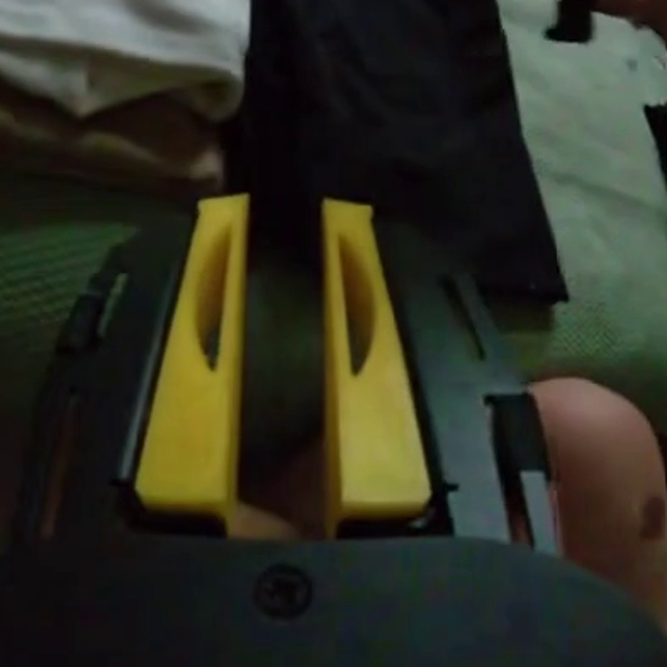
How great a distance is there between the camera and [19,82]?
21.8cm

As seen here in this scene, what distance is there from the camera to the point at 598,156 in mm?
645

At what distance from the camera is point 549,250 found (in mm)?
494

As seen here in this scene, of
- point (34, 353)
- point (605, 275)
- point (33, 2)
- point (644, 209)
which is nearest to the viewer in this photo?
point (33, 2)

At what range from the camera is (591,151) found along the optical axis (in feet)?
2.097

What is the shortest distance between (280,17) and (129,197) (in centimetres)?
25.4

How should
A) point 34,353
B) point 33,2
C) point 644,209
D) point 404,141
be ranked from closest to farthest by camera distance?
point 33,2, point 34,353, point 404,141, point 644,209

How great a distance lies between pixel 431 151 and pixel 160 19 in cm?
30.1

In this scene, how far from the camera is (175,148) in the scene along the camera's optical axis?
0.302 metres

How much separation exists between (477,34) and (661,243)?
1.442 ft

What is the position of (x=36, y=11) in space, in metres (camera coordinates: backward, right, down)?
(-0.214, -0.188, -0.195)

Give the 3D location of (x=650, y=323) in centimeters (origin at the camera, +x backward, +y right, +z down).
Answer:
(-57.4, 43.1, 0.5)

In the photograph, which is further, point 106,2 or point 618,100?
point 618,100

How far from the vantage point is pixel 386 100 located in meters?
0.442

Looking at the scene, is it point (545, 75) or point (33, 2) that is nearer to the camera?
point (33, 2)

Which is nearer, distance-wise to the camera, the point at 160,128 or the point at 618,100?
the point at 160,128

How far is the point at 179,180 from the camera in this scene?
30.7cm

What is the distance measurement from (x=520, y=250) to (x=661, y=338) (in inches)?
11.59

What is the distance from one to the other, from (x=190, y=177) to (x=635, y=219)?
0.659 metres

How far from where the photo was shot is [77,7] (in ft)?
0.749

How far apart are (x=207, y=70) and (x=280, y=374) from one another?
0.224 m

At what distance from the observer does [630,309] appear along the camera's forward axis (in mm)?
557

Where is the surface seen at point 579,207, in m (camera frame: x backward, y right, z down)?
(-0.569, 0.328, -0.152)
